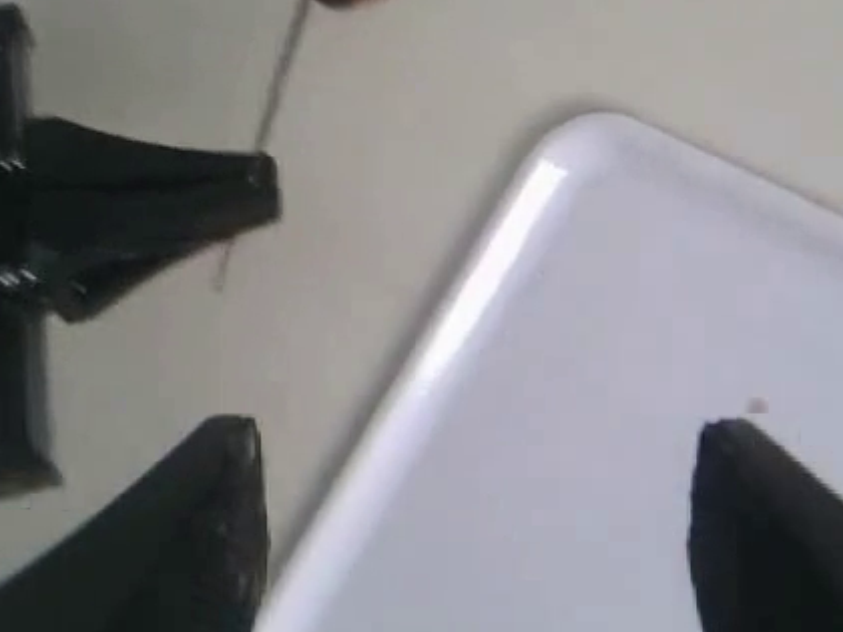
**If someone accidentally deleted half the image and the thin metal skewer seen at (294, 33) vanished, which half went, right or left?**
left

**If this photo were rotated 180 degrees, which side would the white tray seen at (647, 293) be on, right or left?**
left

